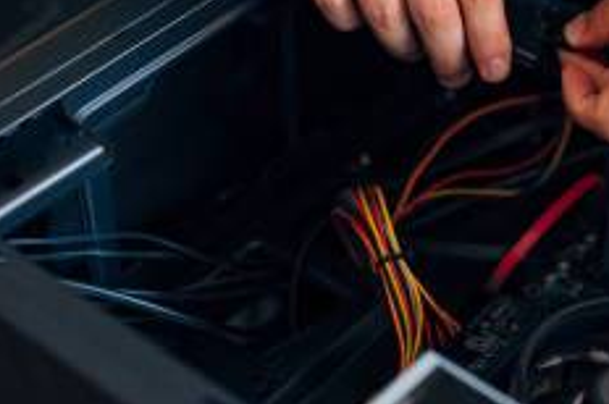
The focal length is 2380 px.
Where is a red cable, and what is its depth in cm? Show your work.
Location: (539, 229)
Edges: (484, 289), (594, 174)
Apparent size = sqrt((594 - 484)**2 + (289 - 174)**2) = 159 px
Actual size ~ 6.4 cm
Distance from the camera = focal length * actual size / apparent size = 2380 * 6.4 / 159 = 95.8 cm
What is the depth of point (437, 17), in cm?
96.0
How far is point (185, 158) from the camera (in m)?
0.970
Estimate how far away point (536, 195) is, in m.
1.012
